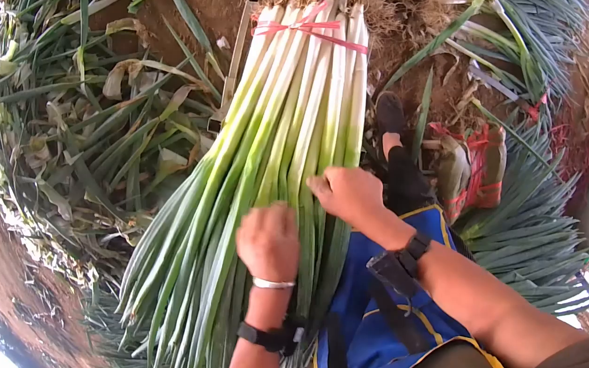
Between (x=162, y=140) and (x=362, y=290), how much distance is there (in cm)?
72.4

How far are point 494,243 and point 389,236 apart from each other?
0.749m

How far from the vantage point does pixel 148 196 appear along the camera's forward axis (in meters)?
0.905

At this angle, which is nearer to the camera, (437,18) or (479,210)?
(437,18)

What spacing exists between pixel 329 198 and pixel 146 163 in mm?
706

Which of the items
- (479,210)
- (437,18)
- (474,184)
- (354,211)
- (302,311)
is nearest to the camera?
(354,211)

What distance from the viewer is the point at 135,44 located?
2.520 feet

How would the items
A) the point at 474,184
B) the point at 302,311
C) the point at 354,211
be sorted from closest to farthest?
the point at 354,211, the point at 302,311, the point at 474,184

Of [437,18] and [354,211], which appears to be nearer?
[354,211]

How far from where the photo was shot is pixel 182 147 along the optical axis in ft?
2.970

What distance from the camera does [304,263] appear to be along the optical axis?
0.498m

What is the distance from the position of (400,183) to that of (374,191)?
0.368 m

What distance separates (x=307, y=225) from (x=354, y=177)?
0.140m

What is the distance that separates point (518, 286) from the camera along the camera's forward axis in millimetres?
743

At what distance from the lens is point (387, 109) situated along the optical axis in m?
0.857

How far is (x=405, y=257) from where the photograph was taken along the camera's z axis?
1.096 feet

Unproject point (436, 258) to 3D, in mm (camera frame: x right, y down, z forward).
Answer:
(177, 100, 324)

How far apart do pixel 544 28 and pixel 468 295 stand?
1142mm

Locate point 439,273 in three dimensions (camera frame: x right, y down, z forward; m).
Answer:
(0.177, 0.117, 0.315)

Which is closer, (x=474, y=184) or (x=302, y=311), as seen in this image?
(x=302, y=311)

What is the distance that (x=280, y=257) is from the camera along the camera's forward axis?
0.381m

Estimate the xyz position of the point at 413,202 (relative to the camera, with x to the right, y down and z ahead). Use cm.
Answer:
(28.6, 5.0, 65.7)

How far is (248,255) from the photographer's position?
1.294 feet
